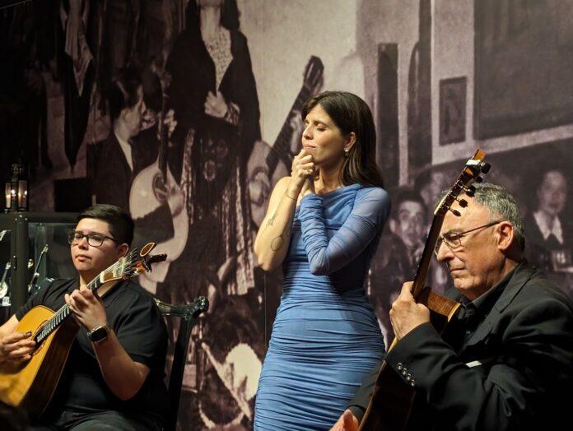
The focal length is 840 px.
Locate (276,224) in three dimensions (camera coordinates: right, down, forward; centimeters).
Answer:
(-3, 3, 281)

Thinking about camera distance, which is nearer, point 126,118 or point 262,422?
point 262,422

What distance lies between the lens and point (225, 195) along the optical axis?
4.72 m

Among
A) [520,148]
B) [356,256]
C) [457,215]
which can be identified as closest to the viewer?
[457,215]

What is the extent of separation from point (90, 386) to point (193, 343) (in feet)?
5.84

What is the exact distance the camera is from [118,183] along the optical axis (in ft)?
17.7

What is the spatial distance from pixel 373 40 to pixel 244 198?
1.19 meters

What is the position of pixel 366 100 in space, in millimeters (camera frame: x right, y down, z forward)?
(375, -537, 3941)

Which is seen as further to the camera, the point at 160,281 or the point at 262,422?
the point at 160,281

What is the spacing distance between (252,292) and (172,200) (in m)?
0.84

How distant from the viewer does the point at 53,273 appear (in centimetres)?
509

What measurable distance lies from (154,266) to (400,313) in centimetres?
319

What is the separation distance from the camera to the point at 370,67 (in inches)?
155

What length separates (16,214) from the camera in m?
4.95

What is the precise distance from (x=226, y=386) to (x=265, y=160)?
129 cm

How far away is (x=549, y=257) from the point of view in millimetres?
3211

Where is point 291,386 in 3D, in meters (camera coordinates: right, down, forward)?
(0.02, 0.55, 2.72)

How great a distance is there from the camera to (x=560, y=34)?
3.22 m

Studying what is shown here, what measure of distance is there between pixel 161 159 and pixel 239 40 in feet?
2.99

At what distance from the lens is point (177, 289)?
502cm

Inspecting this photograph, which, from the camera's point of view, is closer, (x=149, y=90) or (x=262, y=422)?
(x=262, y=422)

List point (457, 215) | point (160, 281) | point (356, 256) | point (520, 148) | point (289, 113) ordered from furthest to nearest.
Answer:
point (160, 281) > point (289, 113) > point (520, 148) > point (356, 256) > point (457, 215)

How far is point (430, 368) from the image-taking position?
206 cm
